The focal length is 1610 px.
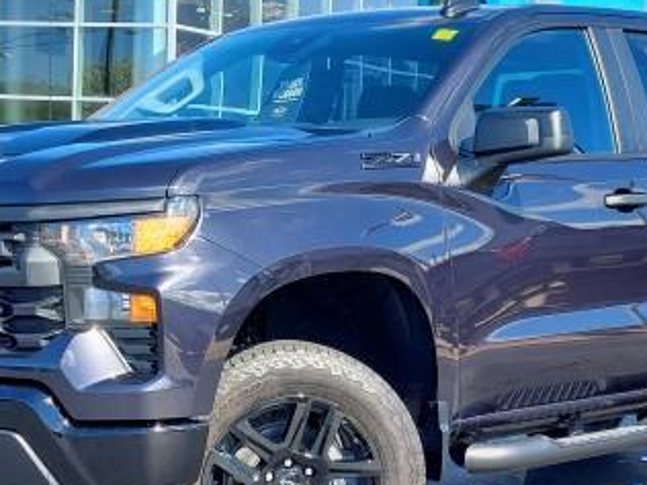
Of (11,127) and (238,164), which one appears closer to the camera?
(238,164)

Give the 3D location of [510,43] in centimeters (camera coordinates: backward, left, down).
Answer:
(-582, -68, -72)

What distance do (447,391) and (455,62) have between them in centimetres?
118

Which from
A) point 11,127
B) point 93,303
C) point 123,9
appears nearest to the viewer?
point 93,303

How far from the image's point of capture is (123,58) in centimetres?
2730

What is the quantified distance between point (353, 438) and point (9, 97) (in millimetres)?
23759

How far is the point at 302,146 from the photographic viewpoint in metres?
4.96

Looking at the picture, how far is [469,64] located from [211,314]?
1.54m

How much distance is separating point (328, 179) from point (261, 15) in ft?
80.2

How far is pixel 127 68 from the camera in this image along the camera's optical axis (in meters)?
27.3

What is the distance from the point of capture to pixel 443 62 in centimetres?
563

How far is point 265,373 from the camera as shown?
4760 mm

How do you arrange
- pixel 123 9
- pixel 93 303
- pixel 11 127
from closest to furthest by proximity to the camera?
pixel 93 303 < pixel 11 127 < pixel 123 9

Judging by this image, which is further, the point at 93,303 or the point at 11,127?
the point at 11,127

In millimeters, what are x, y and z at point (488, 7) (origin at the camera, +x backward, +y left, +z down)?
(-5994, -617, -881)

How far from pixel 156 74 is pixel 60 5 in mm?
21454

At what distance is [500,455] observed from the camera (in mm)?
5335

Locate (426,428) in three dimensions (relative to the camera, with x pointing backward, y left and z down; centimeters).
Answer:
(-532, -34, 62)

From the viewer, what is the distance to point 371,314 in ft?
17.5

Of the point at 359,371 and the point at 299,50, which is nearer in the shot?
the point at 359,371

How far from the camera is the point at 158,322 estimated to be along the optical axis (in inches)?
177

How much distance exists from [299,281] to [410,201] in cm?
46

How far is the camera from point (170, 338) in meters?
4.52
